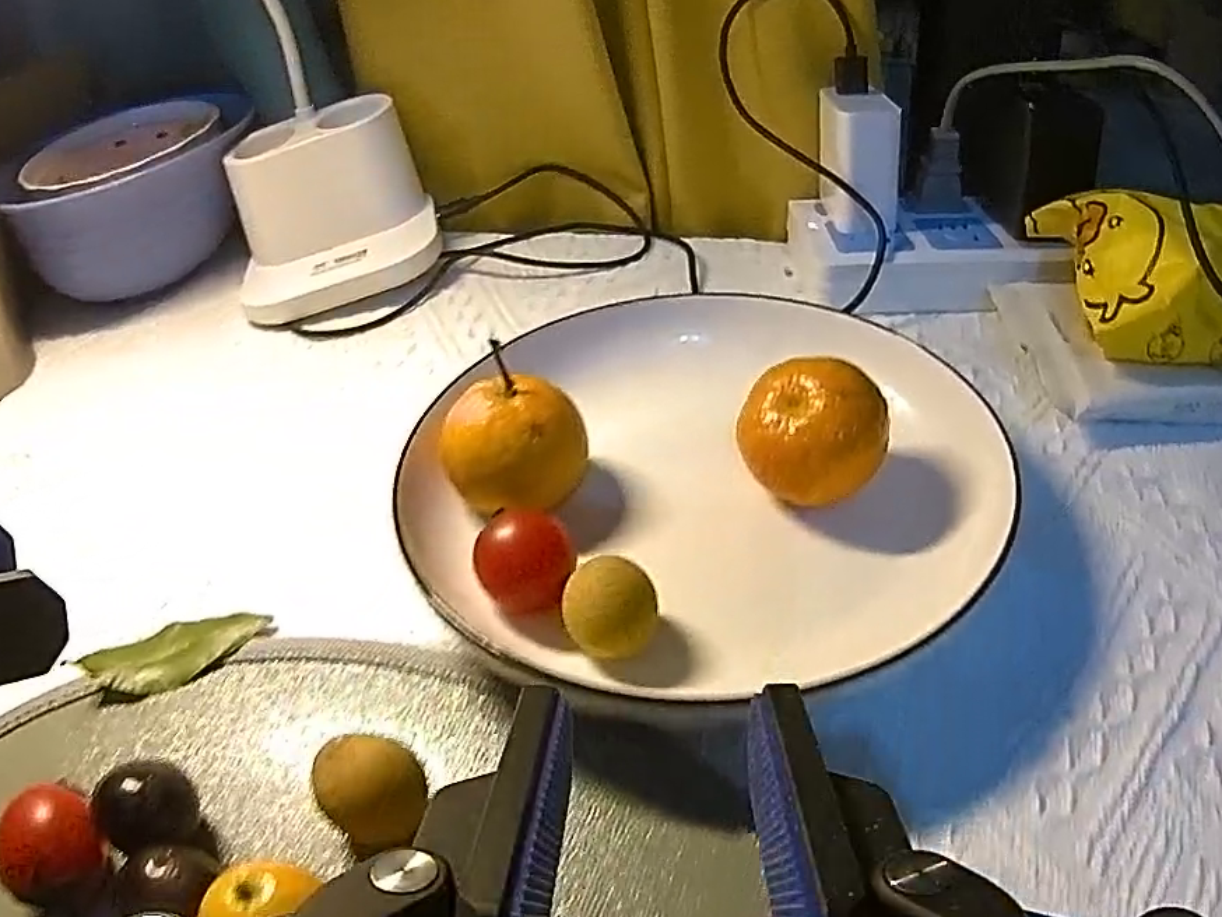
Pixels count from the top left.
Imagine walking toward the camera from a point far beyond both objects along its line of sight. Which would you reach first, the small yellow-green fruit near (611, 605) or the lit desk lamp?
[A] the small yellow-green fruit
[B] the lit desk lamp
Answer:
B
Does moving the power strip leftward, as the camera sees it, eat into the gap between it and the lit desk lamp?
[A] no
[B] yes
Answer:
B
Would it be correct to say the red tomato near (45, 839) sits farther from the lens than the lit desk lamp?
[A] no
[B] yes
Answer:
A
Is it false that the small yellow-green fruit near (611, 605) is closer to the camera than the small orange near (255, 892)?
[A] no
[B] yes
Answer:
B
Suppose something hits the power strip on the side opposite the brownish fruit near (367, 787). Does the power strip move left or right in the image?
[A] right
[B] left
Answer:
B
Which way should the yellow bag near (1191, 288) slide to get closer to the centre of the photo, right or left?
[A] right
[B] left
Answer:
B
